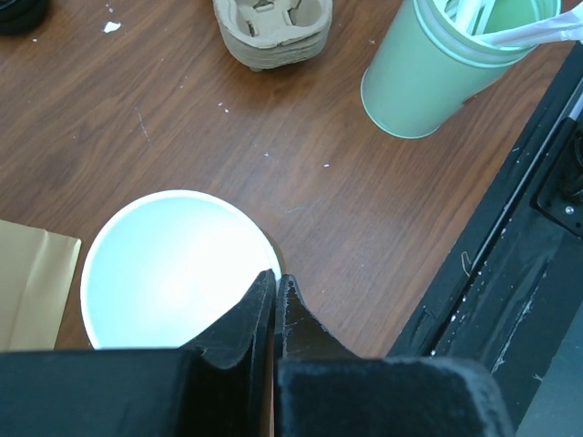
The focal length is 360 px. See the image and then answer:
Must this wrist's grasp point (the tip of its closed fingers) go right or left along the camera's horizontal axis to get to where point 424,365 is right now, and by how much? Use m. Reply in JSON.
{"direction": "right", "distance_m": 0.020}

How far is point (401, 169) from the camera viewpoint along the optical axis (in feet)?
1.282

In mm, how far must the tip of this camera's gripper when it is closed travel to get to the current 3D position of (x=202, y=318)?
47

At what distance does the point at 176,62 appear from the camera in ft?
1.249

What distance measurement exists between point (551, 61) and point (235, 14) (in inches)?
15.61

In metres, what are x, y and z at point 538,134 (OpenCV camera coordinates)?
(0.291, -0.105, 0.424)

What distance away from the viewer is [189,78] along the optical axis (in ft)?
1.244

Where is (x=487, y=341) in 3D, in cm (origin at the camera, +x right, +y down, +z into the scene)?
(19.8, 12.5, 36.5)

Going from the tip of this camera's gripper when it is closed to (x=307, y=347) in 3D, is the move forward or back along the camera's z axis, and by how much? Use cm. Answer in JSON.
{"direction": "back", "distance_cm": 7.2}

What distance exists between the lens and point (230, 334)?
0.084 m

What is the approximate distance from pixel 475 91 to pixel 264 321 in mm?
298

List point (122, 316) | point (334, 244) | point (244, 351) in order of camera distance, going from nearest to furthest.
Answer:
point (244, 351) < point (122, 316) < point (334, 244)

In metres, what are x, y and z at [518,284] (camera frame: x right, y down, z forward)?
(0.240, 0.068, 0.381)

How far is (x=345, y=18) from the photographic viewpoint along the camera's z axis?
416mm

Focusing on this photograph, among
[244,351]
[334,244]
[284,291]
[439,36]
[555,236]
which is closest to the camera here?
[244,351]

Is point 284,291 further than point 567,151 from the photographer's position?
No

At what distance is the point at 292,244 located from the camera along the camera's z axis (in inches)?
14.22

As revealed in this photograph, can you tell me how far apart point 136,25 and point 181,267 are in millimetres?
338

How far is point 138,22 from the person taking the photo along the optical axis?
15.10 inches

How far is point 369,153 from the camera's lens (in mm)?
389

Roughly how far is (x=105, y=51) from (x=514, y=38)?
0.380 metres

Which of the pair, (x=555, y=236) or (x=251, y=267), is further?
(x=555, y=236)

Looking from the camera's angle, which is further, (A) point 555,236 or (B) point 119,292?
(A) point 555,236

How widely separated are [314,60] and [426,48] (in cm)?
15.9

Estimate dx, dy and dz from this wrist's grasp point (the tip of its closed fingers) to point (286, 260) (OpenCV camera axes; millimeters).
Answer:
(-3, 15, 210)

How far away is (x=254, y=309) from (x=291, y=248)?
0.260 meters

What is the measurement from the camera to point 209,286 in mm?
174
